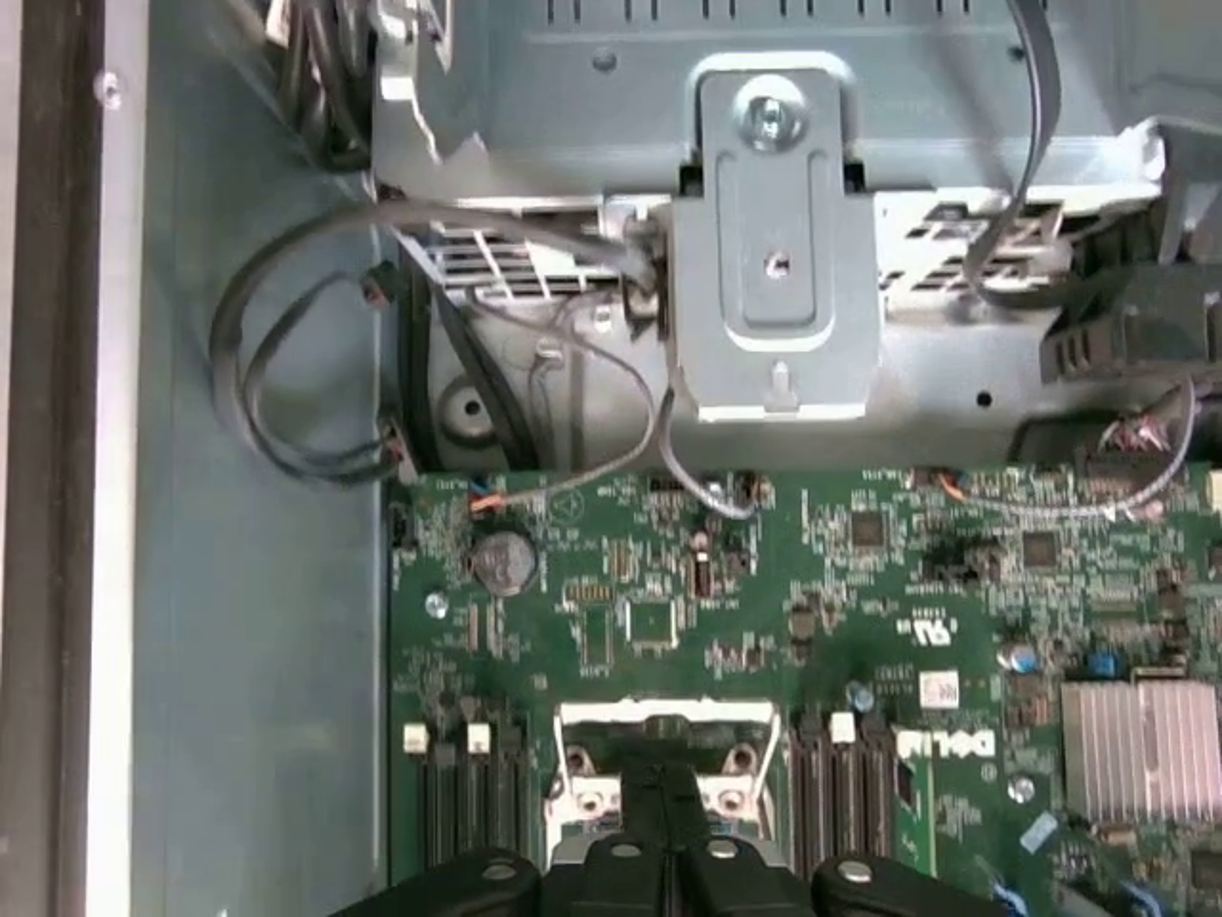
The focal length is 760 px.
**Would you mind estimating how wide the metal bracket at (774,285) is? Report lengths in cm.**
About 4.8 cm.

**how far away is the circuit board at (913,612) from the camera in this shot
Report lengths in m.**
About 0.253 m.

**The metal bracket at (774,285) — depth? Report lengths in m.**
About 0.178 m.

